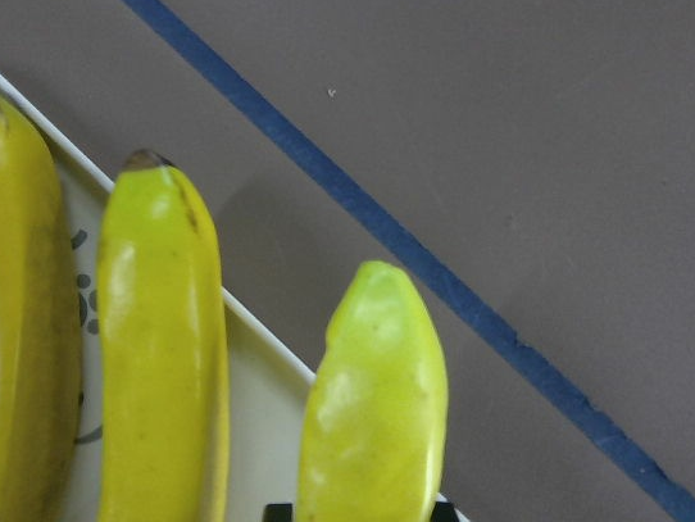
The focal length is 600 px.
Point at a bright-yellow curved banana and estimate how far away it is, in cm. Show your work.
Location: (160, 319)
Opposite edges: (100, 336), (225, 335)
Size in pixels = sqrt((225 - 100)**2 + (336 - 335)**2) = 125 px
Actual size ~ 3.3 cm
Distance from the camera = focal length * actual size / size in pixels = 600 * 3.3 / 125 = 15.8 cm
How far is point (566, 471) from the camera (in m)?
0.20
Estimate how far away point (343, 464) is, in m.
0.13
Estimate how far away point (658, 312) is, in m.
0.21
